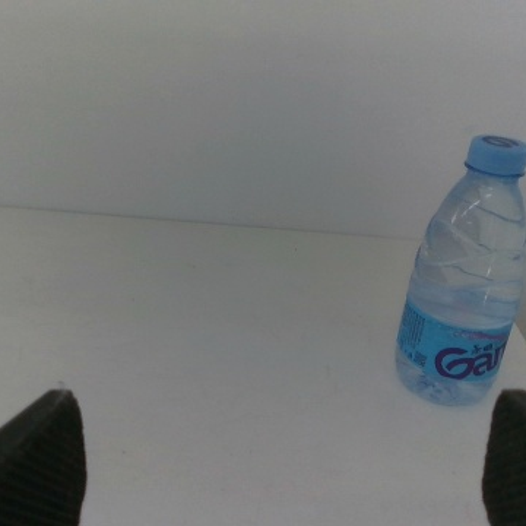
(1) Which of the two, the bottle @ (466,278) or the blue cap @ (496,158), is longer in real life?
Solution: The bottle.
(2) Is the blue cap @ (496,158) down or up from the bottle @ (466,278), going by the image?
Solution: Up.
